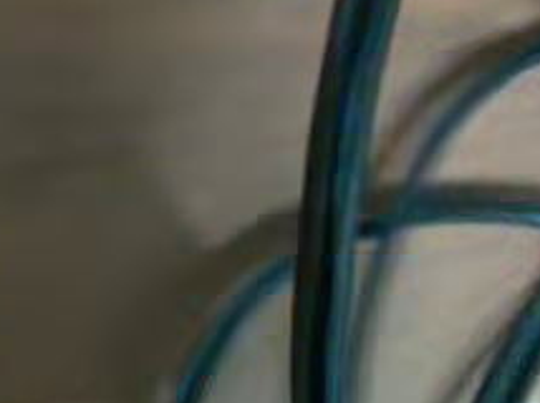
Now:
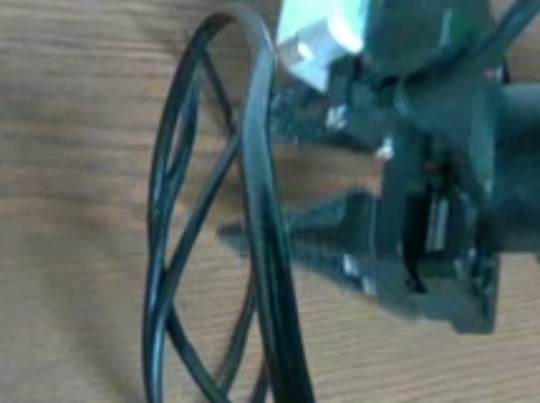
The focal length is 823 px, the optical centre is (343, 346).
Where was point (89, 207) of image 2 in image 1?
out of view
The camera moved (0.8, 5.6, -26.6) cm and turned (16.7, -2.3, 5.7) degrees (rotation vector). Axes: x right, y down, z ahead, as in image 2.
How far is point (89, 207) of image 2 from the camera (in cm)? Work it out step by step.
Match in image 1: out of view, so can't triangulate
Depth ≈ 36.0 cm
